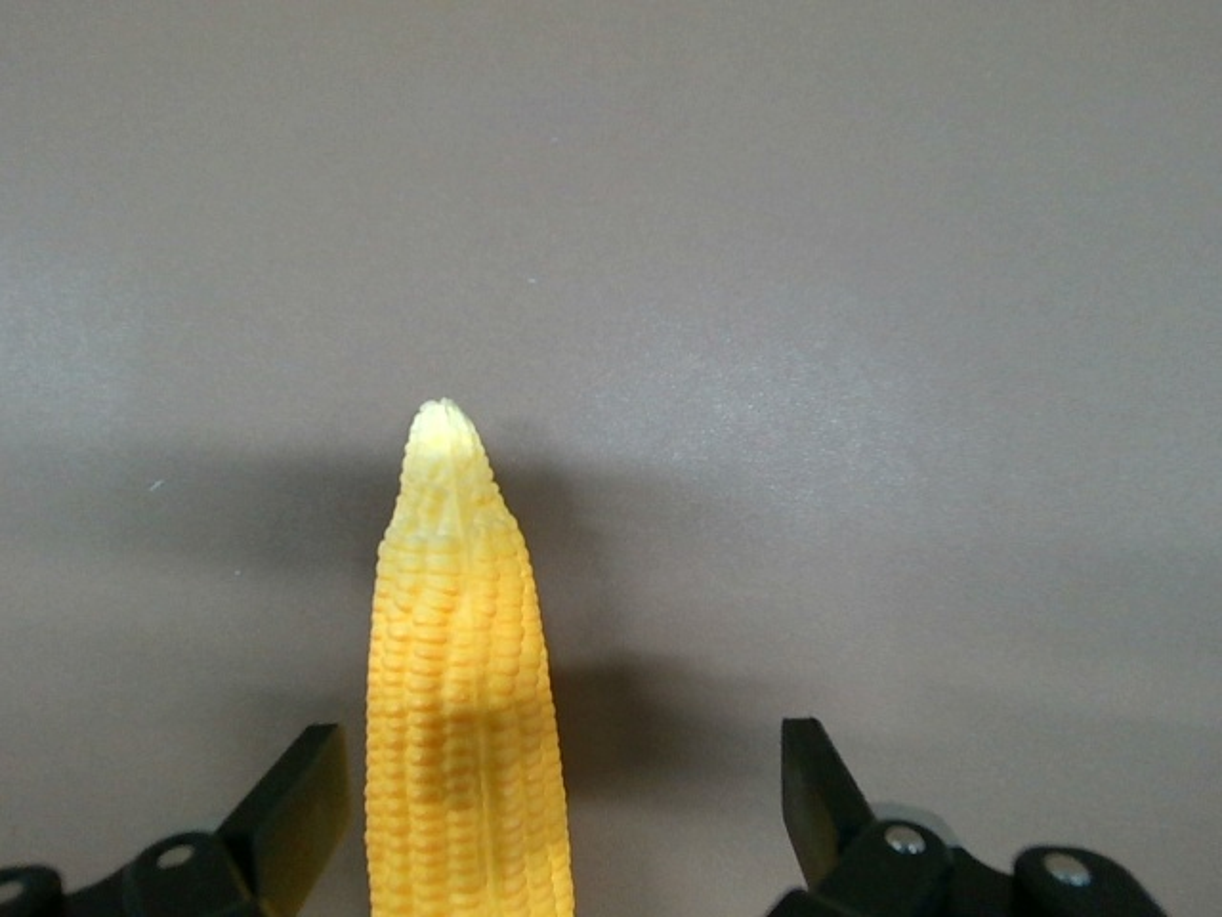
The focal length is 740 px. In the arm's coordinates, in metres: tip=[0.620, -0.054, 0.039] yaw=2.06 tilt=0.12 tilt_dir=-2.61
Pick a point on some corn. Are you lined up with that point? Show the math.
Corn: pixel (464, 784)
Going straight down, the gripper lands at: (576, 678)
Offset right in the image ≈ -0.023 m
Offset up in the image ≈ -0.011 m
Image right, in the arm's axes = (cos(yaw), sin(yaw)) = (cos(2.06), sin(2.06)) = (-0.470, 0.883)
Image up, in the arm's axes = (-sin(yaw), cos(yaw)) = (-0.883, -0.470)
Move = offset right × image right + offset up × image up = -0.023 × (-0.470, 0.883) + (-0.011) × (-0.883, -0.470) = (0.021, -0.015) m
Goal = tip + move = (0.620, -0.054) + (0.021, -0.015) = (0.641, -0.069) m
Distance to move = √(0.021² + (-0.015)²) = 0.026 m
Lined up (within 0.02 m)? 0.026 ≥ 0.02, so no
